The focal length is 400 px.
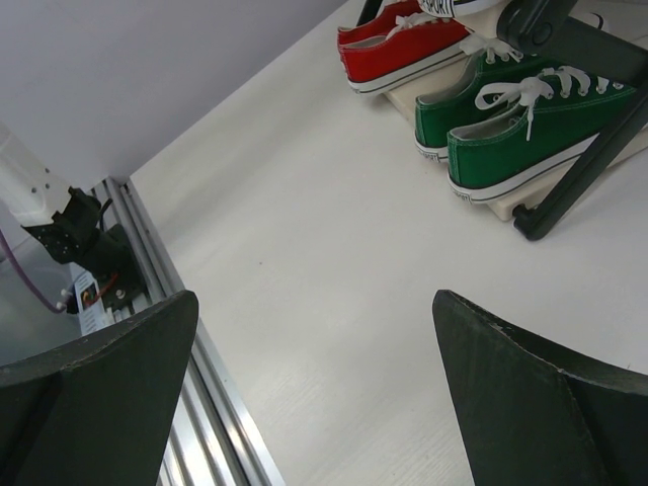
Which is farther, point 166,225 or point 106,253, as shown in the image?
point 166,225

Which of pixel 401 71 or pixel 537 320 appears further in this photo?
pixel 401 71

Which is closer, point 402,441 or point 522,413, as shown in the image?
point 522,413

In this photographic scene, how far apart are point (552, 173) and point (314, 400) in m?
0.32

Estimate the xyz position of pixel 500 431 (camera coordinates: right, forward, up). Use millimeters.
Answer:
(43, 96, -45)

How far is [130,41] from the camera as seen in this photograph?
757 mm

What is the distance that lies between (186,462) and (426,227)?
1.175 ft

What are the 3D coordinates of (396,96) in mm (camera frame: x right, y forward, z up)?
(105, 570, 216)

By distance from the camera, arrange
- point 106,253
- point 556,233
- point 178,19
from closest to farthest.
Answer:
point 556,233
point 106,253
point 178,19

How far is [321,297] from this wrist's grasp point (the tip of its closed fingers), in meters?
0.31

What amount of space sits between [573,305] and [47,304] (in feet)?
2.48

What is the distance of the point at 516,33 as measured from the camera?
23.6cm

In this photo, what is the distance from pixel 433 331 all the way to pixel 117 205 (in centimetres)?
65.6

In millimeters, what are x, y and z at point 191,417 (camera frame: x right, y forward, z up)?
(-145, 433, -188)

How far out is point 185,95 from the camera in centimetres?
86.1

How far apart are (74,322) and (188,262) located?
214 mm

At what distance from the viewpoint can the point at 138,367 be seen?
0.331 ft

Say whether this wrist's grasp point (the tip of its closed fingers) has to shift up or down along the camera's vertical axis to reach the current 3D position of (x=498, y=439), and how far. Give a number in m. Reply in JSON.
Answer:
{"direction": "down", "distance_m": 0.027}

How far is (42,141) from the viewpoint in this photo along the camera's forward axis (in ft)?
2.52

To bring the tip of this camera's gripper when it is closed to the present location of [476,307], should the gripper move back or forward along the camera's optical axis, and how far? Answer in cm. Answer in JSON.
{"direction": "back", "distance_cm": 2.5}

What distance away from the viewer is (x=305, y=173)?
0.59 m

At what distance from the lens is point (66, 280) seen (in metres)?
0.69

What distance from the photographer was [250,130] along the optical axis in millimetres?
732

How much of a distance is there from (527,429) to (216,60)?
93.1cm

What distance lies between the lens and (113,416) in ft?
0.29

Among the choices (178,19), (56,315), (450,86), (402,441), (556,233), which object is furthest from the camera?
(178,19)

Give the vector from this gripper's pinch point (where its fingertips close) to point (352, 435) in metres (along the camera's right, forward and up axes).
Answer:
(0.030, 0.207, -0.151)
